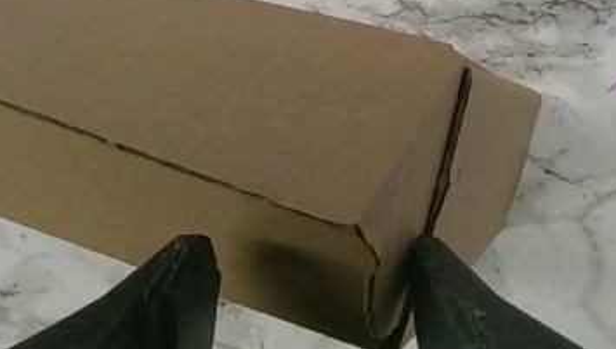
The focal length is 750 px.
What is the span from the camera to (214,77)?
15.2 cm

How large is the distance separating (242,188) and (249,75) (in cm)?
3.1

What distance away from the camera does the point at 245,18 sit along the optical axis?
166 mm

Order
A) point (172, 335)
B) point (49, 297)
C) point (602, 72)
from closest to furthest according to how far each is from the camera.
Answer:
point (172, 335), point (602, 72), point (49, 297)

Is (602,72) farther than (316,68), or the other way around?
(602,72)

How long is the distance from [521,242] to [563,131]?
0.165ft

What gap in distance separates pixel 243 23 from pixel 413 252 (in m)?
0.062

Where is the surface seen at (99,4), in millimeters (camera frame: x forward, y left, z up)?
(175, 48, 39)

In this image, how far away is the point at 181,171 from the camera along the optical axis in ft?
0.453

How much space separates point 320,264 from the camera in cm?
14.1

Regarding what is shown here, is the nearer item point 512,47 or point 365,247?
point 365,247

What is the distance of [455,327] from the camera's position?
9.8cm

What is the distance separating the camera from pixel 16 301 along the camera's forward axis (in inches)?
16.45

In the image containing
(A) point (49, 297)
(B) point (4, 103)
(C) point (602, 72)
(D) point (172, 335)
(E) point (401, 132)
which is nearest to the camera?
(D) point (172, 335)

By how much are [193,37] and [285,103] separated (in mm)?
31

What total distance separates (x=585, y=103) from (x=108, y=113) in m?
0.221

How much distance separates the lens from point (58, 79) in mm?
157

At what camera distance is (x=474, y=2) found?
1.046ft

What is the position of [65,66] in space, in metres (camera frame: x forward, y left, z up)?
(0.160, 0.051, 0.023)

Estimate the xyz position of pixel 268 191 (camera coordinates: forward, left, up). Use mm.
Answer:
(129, 7, -3)

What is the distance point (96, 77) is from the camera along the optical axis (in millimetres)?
156

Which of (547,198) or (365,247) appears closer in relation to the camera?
(365,247)

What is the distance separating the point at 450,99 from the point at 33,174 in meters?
0.093
